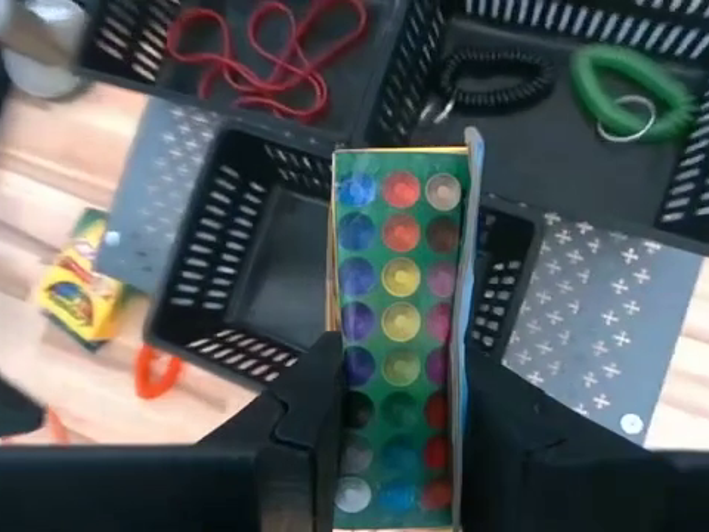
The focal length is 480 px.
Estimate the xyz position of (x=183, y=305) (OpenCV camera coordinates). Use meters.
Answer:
(-0.084, 0.019, 0.235)

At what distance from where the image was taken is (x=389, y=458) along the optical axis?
0.088 metres

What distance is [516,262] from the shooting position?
20.4cm

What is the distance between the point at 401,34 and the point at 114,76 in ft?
0.523

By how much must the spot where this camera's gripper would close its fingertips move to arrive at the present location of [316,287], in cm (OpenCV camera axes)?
(-3.1, -0.7, 15.3)

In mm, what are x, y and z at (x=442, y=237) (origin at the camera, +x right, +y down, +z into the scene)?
(16, -5, 88)

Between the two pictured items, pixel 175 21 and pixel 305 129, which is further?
pixel 175 21

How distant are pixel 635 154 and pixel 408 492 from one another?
0.217 metres

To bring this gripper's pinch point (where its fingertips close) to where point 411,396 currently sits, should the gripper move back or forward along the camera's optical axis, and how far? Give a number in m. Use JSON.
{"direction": "back", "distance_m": 0.020}

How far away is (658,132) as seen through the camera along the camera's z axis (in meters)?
0.227

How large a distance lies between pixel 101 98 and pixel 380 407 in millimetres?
490

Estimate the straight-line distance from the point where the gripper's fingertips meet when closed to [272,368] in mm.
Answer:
130

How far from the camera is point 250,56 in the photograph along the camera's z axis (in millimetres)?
280

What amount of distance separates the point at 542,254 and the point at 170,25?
252 millimetres

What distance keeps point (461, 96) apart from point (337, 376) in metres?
0.209

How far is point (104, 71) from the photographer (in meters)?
0.254

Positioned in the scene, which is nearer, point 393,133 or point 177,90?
point 393,133

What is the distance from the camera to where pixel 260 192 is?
0.261m

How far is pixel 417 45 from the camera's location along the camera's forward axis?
0.231 meters

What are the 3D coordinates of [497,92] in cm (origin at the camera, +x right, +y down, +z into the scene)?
(7.4, -9.0, 24.7)

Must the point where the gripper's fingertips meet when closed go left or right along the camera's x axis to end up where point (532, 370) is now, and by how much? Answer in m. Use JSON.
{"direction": "right", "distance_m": 0.078}

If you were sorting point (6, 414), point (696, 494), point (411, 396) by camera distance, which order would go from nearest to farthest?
point (696, 494) < point (411, 396) < point (6, 414)

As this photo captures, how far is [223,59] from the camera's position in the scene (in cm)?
27.9

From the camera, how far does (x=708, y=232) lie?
186mm

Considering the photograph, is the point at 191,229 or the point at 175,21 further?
the point at 175,21

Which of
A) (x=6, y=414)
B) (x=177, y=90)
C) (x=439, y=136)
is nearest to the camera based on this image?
(x=6, y=414)

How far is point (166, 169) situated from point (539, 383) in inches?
9.48
